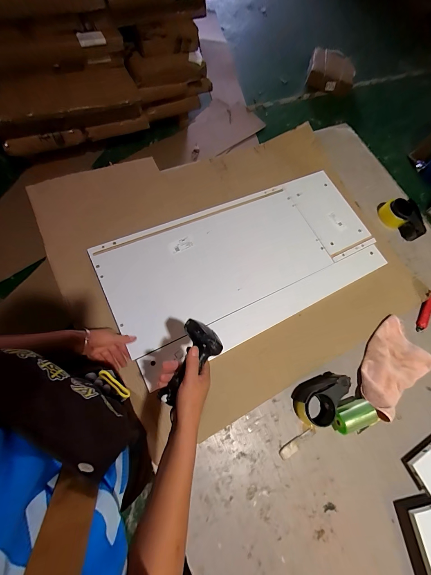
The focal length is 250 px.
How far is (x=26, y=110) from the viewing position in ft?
3.521

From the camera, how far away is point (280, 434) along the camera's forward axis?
25.29 inches

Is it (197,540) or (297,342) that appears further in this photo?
(297,342)

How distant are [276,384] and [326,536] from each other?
0.335 m

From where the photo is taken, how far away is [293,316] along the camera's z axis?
73.5 centimetres

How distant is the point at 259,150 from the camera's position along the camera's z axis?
96.2 centimetres

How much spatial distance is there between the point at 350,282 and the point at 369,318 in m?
0.119

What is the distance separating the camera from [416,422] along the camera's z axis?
68.9 centimetres

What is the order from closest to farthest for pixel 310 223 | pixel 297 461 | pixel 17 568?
1. pixel 17 568
2. pixel 297 461
3. pixel 310 223

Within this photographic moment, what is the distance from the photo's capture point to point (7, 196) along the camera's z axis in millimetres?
1373

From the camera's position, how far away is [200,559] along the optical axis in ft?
1.757

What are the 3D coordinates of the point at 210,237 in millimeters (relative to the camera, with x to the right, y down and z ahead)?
(-15, -144, 740)

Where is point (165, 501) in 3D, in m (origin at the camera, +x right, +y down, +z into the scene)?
(-0.067, 0.291, 0.346)

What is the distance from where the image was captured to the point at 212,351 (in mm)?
445

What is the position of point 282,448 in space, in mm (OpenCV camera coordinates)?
(166, 397, 628)

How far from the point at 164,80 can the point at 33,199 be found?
1.377 meters

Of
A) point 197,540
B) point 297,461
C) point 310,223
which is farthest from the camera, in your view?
point 310,223

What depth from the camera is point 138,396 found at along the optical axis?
60.3cm

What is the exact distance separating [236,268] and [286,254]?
0.171 metres

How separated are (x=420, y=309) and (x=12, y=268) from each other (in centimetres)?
180.1

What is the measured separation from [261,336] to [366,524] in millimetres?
486

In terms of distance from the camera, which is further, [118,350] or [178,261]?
[178,261]

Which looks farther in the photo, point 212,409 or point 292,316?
point 292,316
